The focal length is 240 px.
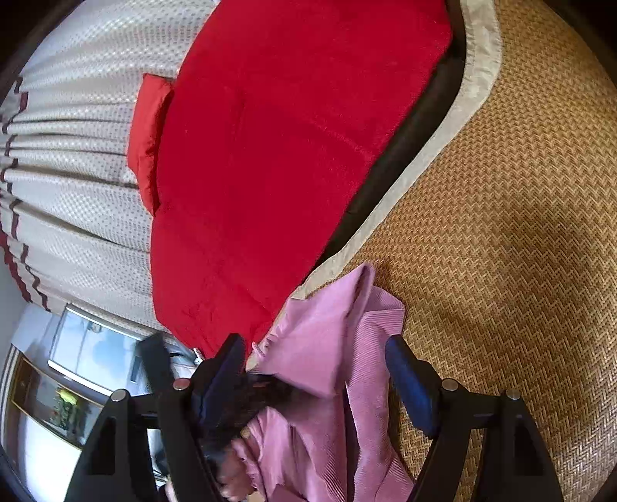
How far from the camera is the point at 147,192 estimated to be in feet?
2.001

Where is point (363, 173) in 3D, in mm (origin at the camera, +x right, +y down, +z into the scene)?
(76, -144, 326)

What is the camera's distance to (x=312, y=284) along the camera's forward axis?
40.8 cm

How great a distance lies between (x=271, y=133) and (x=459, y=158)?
0.312 metres

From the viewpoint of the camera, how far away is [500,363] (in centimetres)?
10.4

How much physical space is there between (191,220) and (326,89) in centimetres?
46.5

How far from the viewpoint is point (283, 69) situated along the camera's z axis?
29.4 centimetres

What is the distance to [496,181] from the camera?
13.3 cm

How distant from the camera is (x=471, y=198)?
15.6cm

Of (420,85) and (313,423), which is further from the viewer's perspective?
(420,85)

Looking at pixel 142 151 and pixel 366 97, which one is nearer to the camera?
pixel 366 97

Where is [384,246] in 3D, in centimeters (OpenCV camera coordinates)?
(8.1, -2.7, 25.4)

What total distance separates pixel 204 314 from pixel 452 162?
0.796m

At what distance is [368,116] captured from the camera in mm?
280

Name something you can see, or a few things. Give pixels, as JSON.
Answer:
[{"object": "patterned curtain", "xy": [77, 155]}, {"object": "window", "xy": [93, 351]}]

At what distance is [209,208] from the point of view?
51.5 cm

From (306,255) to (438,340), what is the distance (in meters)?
0.314
